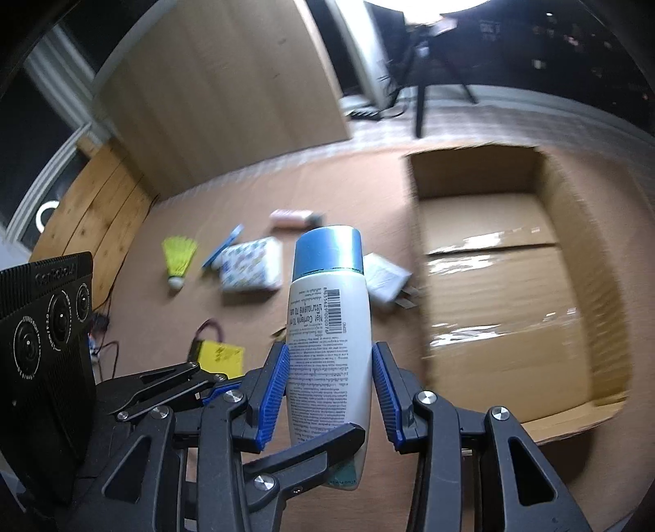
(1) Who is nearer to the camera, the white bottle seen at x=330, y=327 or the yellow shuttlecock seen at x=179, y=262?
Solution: Going with the white bottle.
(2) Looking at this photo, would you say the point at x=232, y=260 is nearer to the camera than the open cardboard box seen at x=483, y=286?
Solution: no
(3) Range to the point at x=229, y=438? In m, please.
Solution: I'd say 0.057 meters.
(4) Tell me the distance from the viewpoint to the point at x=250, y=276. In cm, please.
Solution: Estimated at 27.2 centimeters.
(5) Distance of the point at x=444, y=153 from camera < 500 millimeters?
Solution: yes
